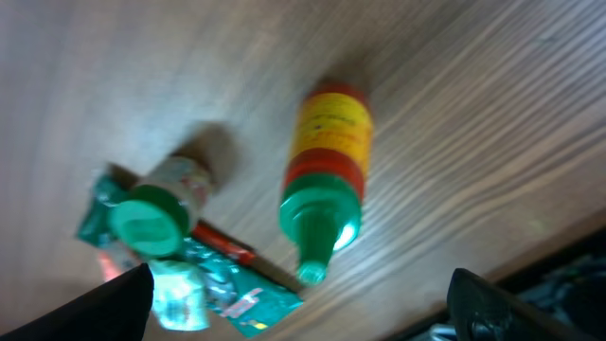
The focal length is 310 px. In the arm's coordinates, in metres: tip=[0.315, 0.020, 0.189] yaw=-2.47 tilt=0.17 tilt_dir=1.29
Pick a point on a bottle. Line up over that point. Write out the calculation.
Bottle: pixel (327, 170)
Where the gripper would land: (316, 190)
Error right in the picture: about 0.003 m
Error up in the picture: about 0.003 m
Picture right, in the arm's axes = (cos(yaw), sin(yaw)) = (cos(-2.47), sin(-2.47)) = (-0.783, -0.622)
Picture up, in the arm's axes = (-sin(yaw), cos(yaw)) = (0.622, -0.783)
Move = error right * picture right + error up * picture up = 0.003 * (-0.783, -0.622) + 0.003 * (0.622, -0.783) = (0.000, -0.004) m
Target = tip + move = (0.315, 0.020) + (0.000, -0.004) = (0.315, 0.016) m
Length of the move = sqrt(0.000^2 + (-0.004)^2) = 0.004 m
Lined up before moving (within 0.02 m)? 0.004 < 0.02, so yes
